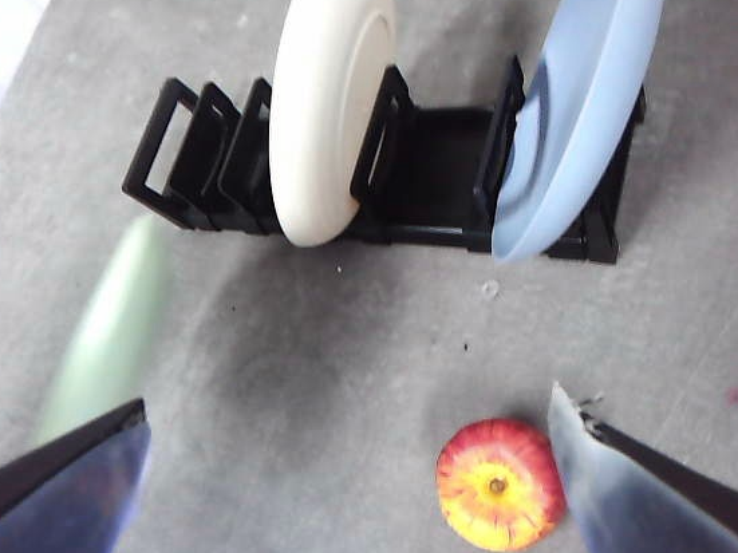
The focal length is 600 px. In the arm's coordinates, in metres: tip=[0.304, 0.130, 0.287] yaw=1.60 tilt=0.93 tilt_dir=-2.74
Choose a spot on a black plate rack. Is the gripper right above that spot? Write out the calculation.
Black plate rack: pixel (438, 181)
Where the gripper would land: (537, 528)
Gap right in the picture ≈ -0.046 m
Gap up in the picture ≈ 0.250 m
Picture right, in the arm's axes = (cos(yaw), sin(yaw)) = (cos(1.60), sin(1.60)) = (-0.029, 1.000)
Picture up, in the arm's axes = (-sin(yaw), cos(yaw)) = (-1.000, -0.029)
Move = gap right × picture right + gap up × picture up = -0.046 × (-0.029, 1.000) + 0.250 × (-1.000, -0.029) = (-0.249, -0.053) m
New position = tip + move = (0.304, 0.130) + (-0.249, -0.053) = (0.055, 0.077) m
Length of the move = √((-0.249)² + (-0.053)²) = 0.255 m
Lined up (within 0.02 m)? 0.255 ≥ 0.02, so no
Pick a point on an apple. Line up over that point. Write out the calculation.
Apple: pixel (494, 484)
Where the gripper would land: (537, 528)
Gap right in the picture ≈ -0.017 m
Gap up in the picture ≈ 0.022 m
Picture right, in the arm's axes = (cos(yaw), sin(yaw)) = (cos(1.60), sin(1.60)) = (-0.029, 1.000)
Picture up, in the arm's axes = (-sin(yaw), cos(yaw)) = (-1.000, -0.029)
Move = gap right × picture right + gap up × picture up = -0.017 × (-0.029, 1.000) + 0.022 × (-1.000, -0.029) = (-0.022, -0.018) m
New position = tip + move = (0.304, 0.130) + (-0.022, -0.018) = (0.282, 0.112) m
Length of the move = √((-0.022)² + (-0.018)²) = 0.028 m
Lined up before the move (within 0.02 m)? 0.028 ≥ 0.02, so no
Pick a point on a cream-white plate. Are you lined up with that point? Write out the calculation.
Cream-white plate: pixel (328, 101)
Where the gripper would land: (537, 528)
Gap right in the picture ≈ -0.068 m
Gap up in the picture ≈ 0.219 m
Picture right, in the arm's axes = (cos(yaw), sin(yaw)) = (cos(1.60), sin(1.60)) = (-0.029, 1.000)
Picture up, in the arm's axes = (-sin(yaw), cos(yaw)) = (-1.000, -0.029)
Move = gap right × picture right + gap up × picture up = -0.068 × (-0.029, 1.000) + 0.219 × (-1.000, -0.029) = (-0.217, -0.074) m
New position = tip + move = (0.304, 0.130) + (-0.217, -0.074) = (0.087, 0.056) m
Length of the move = √((-0.217)² + (-0.074)²) = 0.229 m
Lined up (within 0.02 m)? 0.229 ≥ 0.02, so no
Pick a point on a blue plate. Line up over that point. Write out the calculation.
Blue plate: pixel (579, 114)
Where the gripper would land: (537, 528)
Gap right in the picture ≈ 0.058 m
Gap up in the picture ≈ 0.149 m
Picture right, in the arm's axes = (cos(yaw), sin(yaw)) = (cos(1.60), sin(1.60)) = (-0.029, 1.000)
Picture up, in the arm's axes = (-sin(yaw), cos(yaw)) = (-1.000, -0.029)
Move = gap right × picture right + gap up × picture up = 0.058 × (-0.029, 1.000) + 0.149 × (-1.000, -0.029) = (-0.151, 0.054) m
New position = tip + move = (0.304, 0.130) + (-0.151, 0.054) = (0.153, 0.184) m
Length of the move = √((-0.151)² + 0.054²) = 0.160 m
Lined up before the move (within 0.02 m)? 0.160 ≥ 0.02, so no
